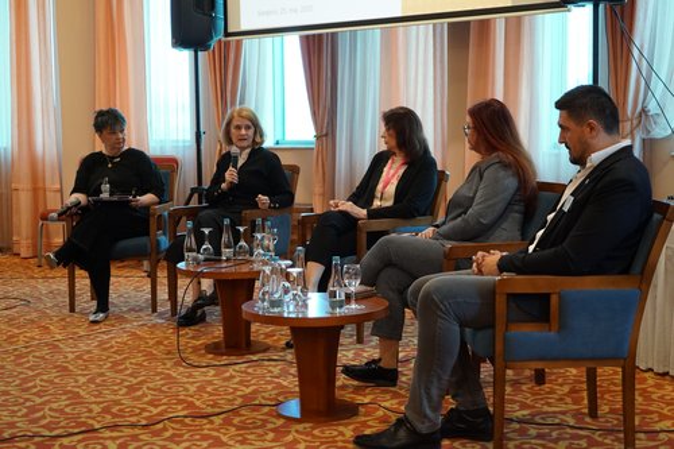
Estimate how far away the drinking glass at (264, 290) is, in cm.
434.8
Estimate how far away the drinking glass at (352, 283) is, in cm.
429.0
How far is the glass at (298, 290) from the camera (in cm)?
422.0
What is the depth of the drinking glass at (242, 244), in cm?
585.1
